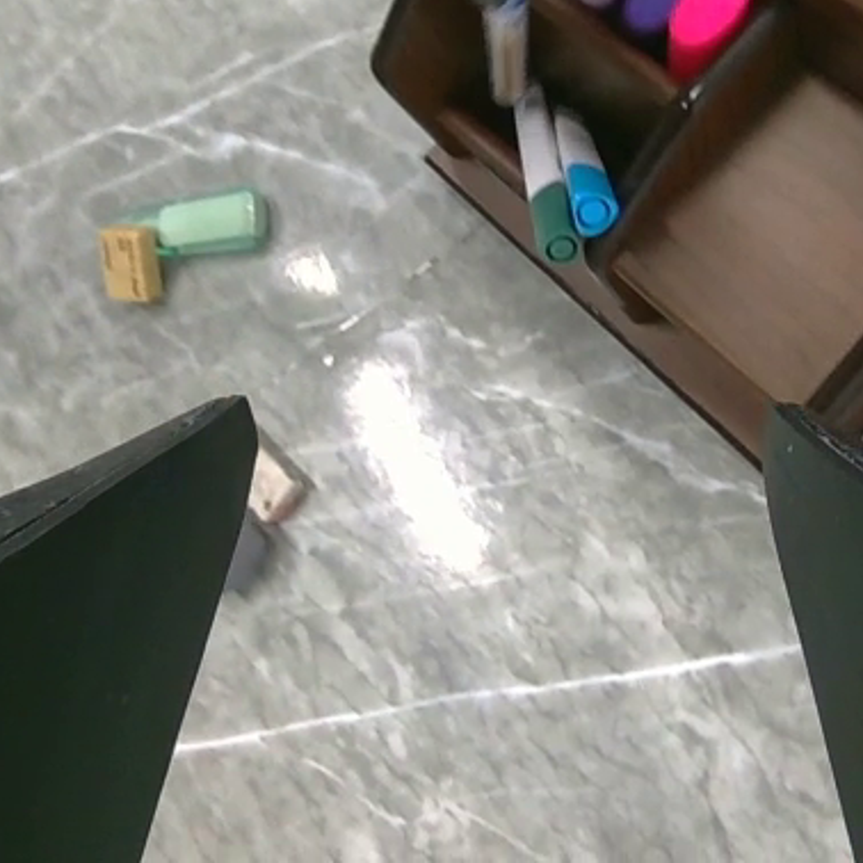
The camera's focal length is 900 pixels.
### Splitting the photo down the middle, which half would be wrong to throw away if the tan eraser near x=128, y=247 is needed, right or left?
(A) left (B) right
A

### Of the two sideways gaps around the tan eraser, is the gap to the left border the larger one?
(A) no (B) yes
A

